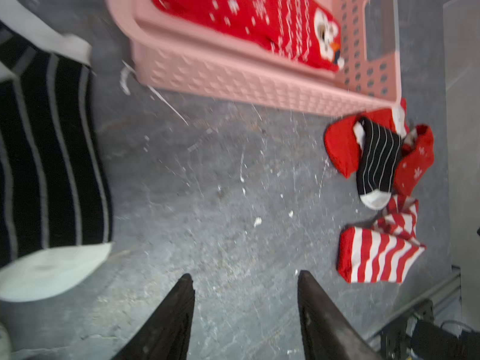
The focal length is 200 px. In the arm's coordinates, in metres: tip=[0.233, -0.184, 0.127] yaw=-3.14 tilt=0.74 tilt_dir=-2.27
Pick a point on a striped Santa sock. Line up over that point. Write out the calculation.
Striped Santa sock: at (381, 250)
Spot straight below the gripper: (184, 236)
Gap right in the image ≈ 0.304 m
Gap up in the image ≈ -0.050 m
Image right, in the arm's axes = (cos(yaw), sin(yaw)) = (cos(-3.14), sin(-3.14)) = (-1.000, -0.002)
Image up, in the arm's axes = (-sin(yaw), cos(yaw)) = (0.002, -1.000)
Move = gap right · image right + gap up · image up = 0.304 · (-1.000, -0.002) + (-0.050) · (0.002, -1.000) = (-0.304, 0.049) m
New position = tip + move = (0.233, -0.184) + (-0.304, 0.049) = (-0.071, -0.135) m
Distance to move = √((-0.304)² + 0.049²) = 0.308 m
Lined up before the move (within 0.02 m)? 0.308 ≥ 0.02, so no
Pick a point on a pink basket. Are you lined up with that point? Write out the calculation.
Pink basket: at (187, 58)
Spot straight below the gripper: (184, 236)
Gap right in the image ≈ -0.020 m
Gap up in the image ≈ 0.120 m
Image right, in the arm's axes = (cos(yaw), sin(yaw)) = (cos(-3.14), sin(-3.14)) = (-1.000, -0.002)
Image up, in the arm's axes = (-sin(yaw), cos(yaw)) = (0.002, -1.000)
Move = gap right · image right + gap up · image up = -0.020 · (-1.000, -0.002) + 0.120 · (0.002, -1.000) = (0.020, -0.120) m
New position = tip + move = (0.233, -0.184) + (0.020, -0.120) = (0.253, -0.304) m
Distance to move = √(0.020² + (-0.120)²) = 0.122 m
Lined up (within 0.02 m)? 0.122 ≥ 0.02, so no
